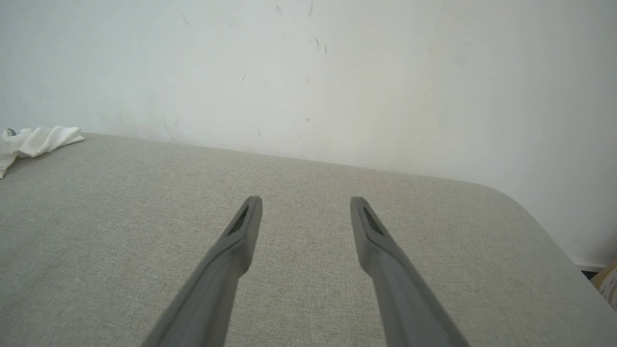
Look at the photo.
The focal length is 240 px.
Is the spot at [453, 170] nearer to the point the photo was taken from than the spot at [296, 278]?
Answer: no
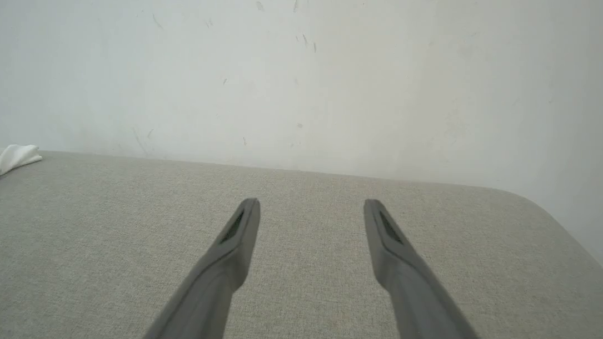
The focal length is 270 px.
Is the spot at [472, 23] nearer to the point the photo was taken from than the spot at [108, 230]?
Answer: no
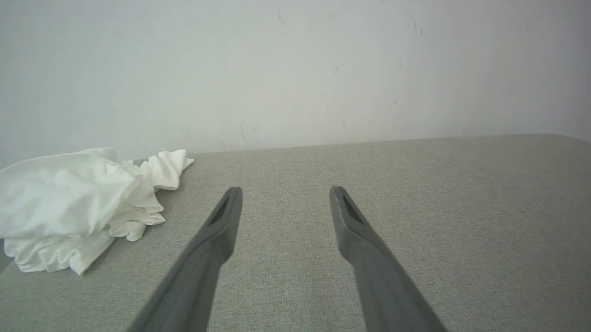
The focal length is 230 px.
Is the spot at [104, 140] nearer to the point the photo was taken from than the spot at [431, 285]?
Answer: no
